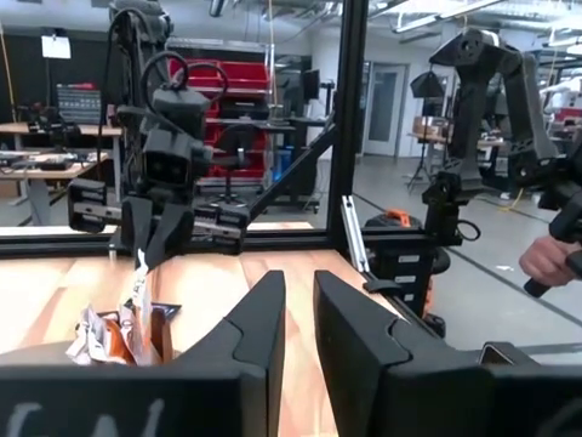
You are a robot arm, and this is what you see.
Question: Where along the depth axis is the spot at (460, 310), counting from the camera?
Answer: 2392 millimetres

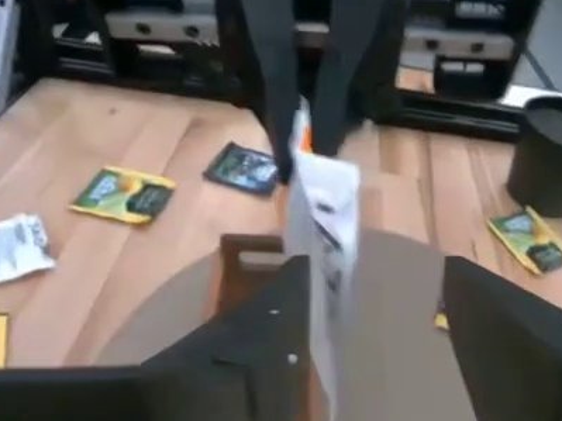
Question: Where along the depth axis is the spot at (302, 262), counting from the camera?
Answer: 100 millimetres

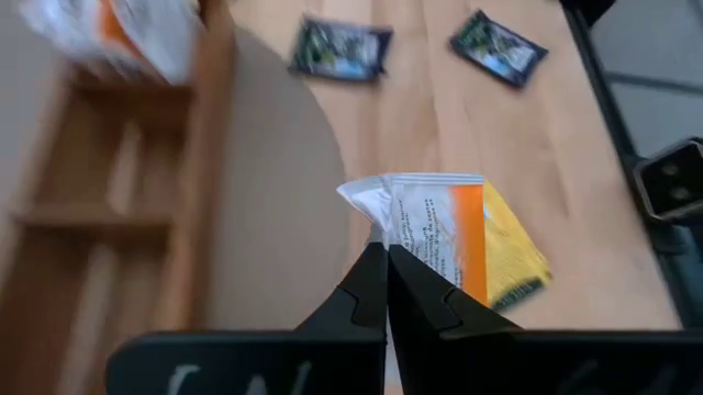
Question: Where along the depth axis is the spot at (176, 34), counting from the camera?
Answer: 199 millimetres

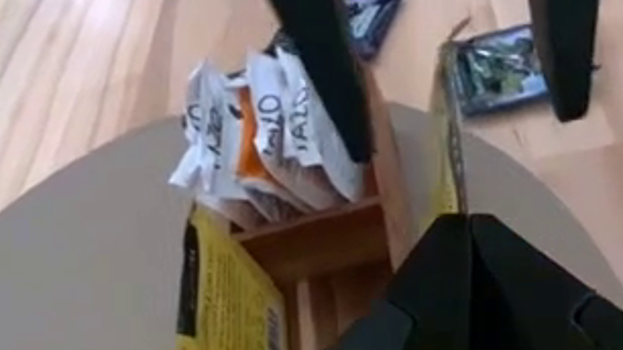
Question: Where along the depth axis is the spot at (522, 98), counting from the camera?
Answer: 331 millimetres

